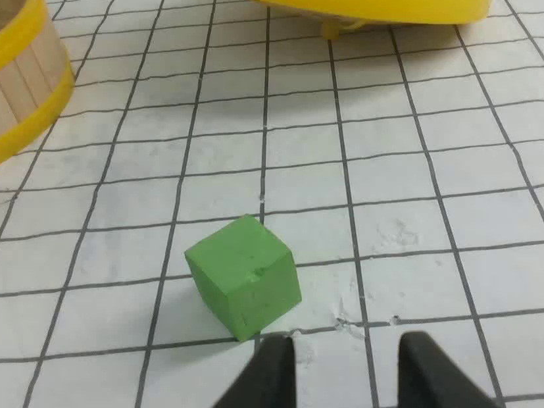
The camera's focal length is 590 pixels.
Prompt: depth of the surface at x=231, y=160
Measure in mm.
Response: 360 millimetres

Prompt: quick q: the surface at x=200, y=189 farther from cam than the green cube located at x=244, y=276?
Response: yes

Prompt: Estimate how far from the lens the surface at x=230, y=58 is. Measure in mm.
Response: 451 millimetres

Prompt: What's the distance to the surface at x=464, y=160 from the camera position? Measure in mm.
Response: 332 millimetres

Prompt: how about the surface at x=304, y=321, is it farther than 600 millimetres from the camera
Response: no

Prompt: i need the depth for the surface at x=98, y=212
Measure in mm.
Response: 338 millimetres

